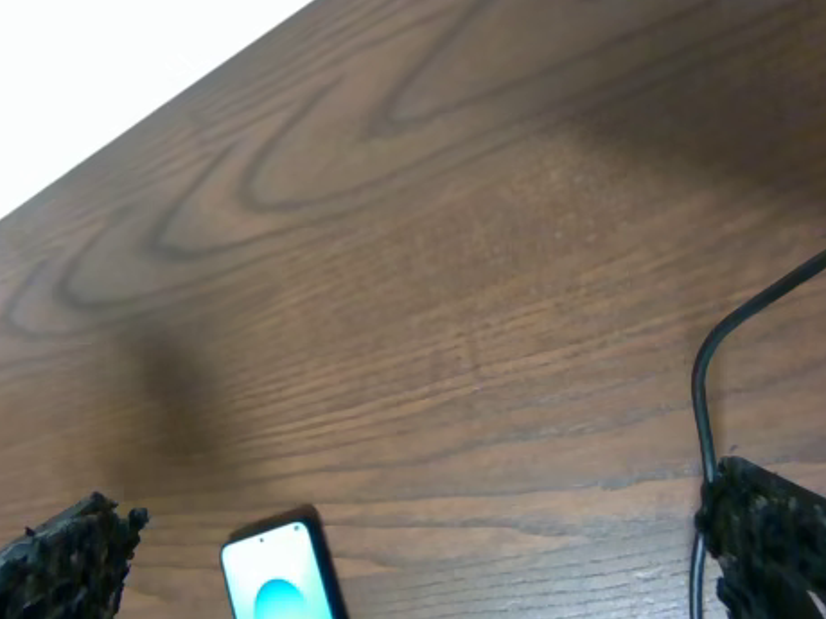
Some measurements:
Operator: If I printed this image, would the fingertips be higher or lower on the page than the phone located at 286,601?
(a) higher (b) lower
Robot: (a)
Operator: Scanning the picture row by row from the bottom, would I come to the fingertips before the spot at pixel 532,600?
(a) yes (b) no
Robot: (b)
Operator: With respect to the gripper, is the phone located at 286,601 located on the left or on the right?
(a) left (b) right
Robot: (a)
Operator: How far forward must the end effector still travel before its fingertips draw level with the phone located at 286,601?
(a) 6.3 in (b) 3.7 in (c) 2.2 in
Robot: (a)
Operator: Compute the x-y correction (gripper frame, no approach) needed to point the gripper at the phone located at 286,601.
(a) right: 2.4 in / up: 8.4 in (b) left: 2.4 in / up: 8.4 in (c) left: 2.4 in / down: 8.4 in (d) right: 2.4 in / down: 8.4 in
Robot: (c)
